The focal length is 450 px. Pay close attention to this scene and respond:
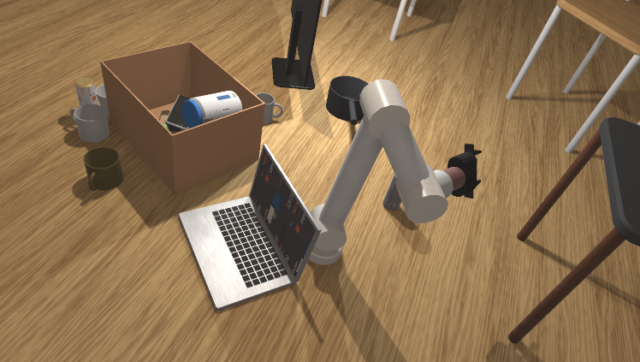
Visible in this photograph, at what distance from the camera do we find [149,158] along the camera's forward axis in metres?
1.321

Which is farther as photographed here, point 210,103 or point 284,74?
point 284,74

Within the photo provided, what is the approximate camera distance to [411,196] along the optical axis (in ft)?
2.922

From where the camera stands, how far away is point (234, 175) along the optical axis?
1.381 m

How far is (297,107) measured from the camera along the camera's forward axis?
1709 millimetres

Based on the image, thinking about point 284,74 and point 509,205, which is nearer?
point 509,205

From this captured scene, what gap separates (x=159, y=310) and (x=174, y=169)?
14.94 inches

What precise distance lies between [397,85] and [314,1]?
654mm

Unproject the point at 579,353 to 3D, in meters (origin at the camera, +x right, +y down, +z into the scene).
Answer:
(0.666, 0.443, 1.148)

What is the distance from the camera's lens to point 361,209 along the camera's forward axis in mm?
1379

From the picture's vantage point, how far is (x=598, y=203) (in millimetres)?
1623

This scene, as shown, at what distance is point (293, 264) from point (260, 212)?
20.7 cm

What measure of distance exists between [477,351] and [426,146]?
79.7 cm

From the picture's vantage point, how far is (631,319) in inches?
49.66

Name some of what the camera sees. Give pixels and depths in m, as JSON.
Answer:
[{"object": "pot", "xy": [343, 104], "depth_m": 1.659}, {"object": "laptop", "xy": [252, 238], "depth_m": 1.205}, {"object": "mug", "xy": [91, 127], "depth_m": 1.335}, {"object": "monitor", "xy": [300, 38], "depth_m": 1.688}]

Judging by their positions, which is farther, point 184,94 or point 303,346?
point 184,94

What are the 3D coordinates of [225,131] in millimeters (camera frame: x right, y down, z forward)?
(-267, -140, 1260)

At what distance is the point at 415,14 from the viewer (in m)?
2.604
